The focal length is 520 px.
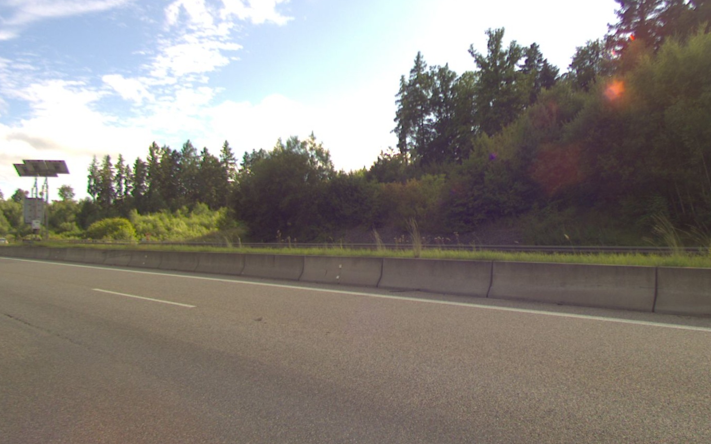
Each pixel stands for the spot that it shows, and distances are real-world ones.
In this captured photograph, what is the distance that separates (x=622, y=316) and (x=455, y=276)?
14.3 feet

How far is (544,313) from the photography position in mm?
9059

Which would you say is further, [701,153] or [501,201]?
[501,201]

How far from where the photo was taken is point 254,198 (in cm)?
5762

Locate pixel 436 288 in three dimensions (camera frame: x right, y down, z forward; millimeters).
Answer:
(1989, 1577, 12468)

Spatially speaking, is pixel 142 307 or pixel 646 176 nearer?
pixel 142 307

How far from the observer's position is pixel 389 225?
158ft

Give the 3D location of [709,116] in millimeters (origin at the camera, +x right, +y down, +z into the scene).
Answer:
(17970, -5207, 24844)

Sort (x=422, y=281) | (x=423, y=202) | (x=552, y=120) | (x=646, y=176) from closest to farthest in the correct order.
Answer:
(x=422, y=281)
(x=646, y=176)
(x=552, y=120)
(x=423, y=202)

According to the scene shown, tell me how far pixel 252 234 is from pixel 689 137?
46019 millimetres

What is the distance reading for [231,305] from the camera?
11684mm

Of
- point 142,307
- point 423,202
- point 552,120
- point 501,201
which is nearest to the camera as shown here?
point 142,307

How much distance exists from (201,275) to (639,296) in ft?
53.7

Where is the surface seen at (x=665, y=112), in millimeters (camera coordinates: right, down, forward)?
(17350, -5994, 27658)

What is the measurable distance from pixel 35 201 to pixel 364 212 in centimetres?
2742

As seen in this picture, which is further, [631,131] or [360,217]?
[360,217]

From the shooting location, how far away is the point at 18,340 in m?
8.09

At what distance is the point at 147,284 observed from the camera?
17.5 meters

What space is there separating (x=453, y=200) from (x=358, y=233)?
41.6ft

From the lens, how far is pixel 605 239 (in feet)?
99.1

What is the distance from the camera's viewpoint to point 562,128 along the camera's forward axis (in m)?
38.5

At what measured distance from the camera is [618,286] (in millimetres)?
9415

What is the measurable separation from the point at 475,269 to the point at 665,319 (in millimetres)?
4407
